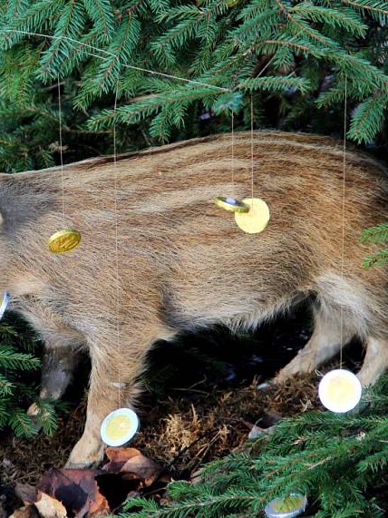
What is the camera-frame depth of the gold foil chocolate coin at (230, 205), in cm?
264.8
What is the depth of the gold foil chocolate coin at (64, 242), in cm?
279.9
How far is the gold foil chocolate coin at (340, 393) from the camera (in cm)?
262.1
